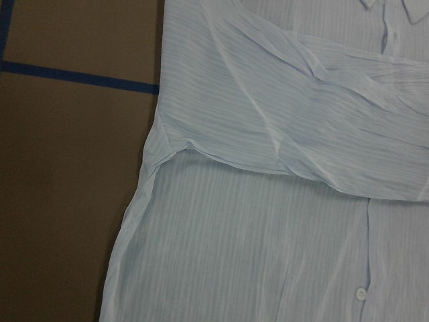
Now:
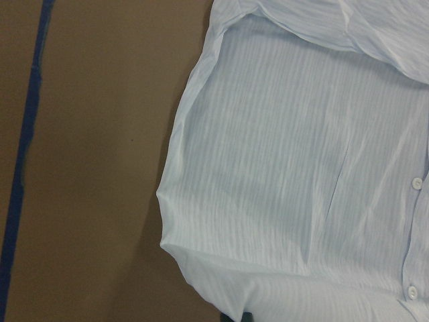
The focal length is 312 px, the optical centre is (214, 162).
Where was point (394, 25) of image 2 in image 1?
[326, 141]
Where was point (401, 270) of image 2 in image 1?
out of view
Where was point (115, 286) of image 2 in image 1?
out of view
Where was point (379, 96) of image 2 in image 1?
[316, 211]
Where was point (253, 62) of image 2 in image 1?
[188, 192]
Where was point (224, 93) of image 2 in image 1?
[161, 226]
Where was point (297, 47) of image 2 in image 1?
[232, 172]
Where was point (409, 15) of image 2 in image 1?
[340, 130]
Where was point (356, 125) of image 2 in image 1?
[296, 243]
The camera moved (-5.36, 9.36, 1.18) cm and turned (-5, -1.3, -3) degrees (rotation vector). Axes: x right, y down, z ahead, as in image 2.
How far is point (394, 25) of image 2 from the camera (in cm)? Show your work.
Same point in image 1: (326, 141)
Lens distortion: small
Corrected for the turn = (326, 141) rotated by (5, 1.3, 3) degrees = (337, 119)
Shift in y = 119 - 25 = 94 px
Pixels from centre = 119 - 162 = -43 px
Depth = (focal length * move down - pixels from centre * move ahead) / shift = (312 * 9.36 - (-43) * 1.18) / 94 = (2920.32 - (-50.74)) / 94 = 2971.06 / 94 = 31.6 cm
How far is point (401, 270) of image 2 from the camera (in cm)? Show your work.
Same point in image 1: out of view, so can't triangulate
Depth by eye: about 30.8 cm
